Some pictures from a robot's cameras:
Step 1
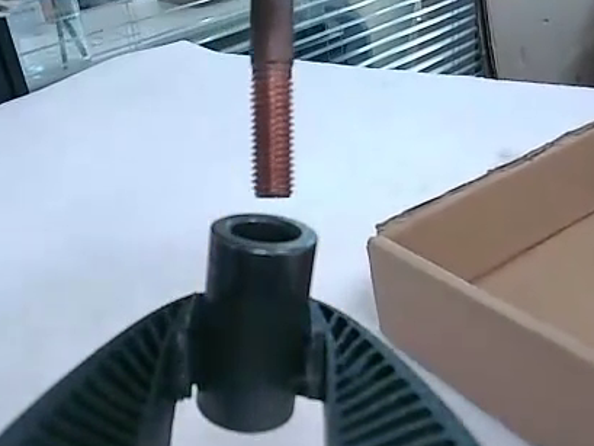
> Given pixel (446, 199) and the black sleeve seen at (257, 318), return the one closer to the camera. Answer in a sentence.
The black sleeve seen at (257, 318) is nearer the lens.
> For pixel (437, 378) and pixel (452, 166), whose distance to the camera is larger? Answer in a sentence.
Pixel (452, 166) is further.
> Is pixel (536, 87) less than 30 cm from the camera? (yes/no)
no
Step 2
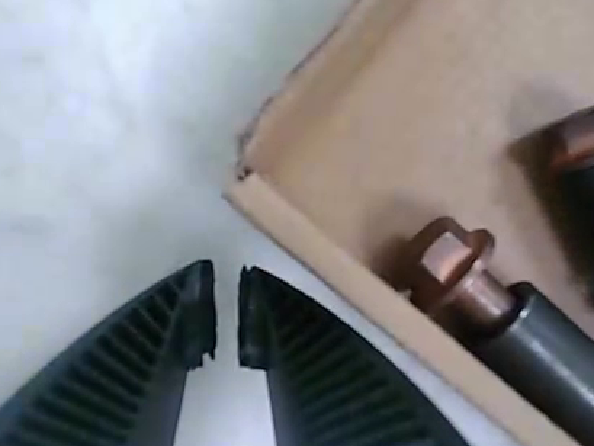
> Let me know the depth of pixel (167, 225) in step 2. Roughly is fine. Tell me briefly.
Depth: 13 cm.
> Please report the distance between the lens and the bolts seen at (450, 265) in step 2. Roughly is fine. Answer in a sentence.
It's roughly 13 cm from the lens.
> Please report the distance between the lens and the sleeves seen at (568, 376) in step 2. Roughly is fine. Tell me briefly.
13 cm from the camera.
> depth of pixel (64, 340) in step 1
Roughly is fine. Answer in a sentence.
I'd estimate 24 cm.
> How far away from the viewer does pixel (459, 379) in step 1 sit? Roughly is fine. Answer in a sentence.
It's 19 cm away.
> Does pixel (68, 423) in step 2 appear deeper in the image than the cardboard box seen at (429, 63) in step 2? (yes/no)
no
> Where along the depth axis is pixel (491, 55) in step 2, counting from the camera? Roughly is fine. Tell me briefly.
Roughly 15 cm.
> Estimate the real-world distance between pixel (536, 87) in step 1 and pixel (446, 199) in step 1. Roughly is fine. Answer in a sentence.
I'd say 21 cm.
